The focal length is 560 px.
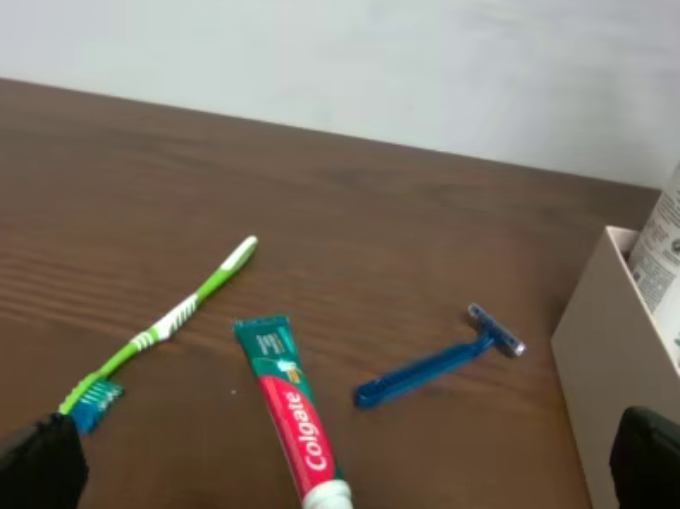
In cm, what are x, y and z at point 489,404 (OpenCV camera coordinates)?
(8.5, 8.6, 32.1)

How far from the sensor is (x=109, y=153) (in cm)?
50.1

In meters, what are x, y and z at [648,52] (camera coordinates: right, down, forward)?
(0.294, -0.193, 0.528)

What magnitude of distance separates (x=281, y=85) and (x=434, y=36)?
0.535 ft

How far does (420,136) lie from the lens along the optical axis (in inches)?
23.66

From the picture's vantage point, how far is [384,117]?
1.941ft

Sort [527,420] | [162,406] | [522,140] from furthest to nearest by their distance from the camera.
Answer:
1. [522,140]
2. [527,420]
3. [162,406]

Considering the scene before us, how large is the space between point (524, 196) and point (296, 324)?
0.984 ft

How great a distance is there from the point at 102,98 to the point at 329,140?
9.91 inches

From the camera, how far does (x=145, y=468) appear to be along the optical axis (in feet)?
0.847

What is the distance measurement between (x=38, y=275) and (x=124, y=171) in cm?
15.1

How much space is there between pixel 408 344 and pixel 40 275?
239 millimetres

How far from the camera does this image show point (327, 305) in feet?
1.223

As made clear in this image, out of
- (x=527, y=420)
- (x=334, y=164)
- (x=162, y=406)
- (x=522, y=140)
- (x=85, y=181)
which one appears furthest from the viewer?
(x=522, y=140)

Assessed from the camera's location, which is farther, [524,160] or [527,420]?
[524,160]

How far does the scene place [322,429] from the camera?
0.270 meters

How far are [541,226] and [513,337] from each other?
182mm

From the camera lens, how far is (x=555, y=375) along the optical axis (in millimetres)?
348

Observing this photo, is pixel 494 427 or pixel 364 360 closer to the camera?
pixel 494 427

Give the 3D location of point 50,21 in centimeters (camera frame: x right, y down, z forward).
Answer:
(-30.0, -24.2, 56.8)

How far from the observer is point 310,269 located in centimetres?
40.3

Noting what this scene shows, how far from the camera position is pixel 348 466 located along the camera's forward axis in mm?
275

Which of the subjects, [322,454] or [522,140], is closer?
[322,454]
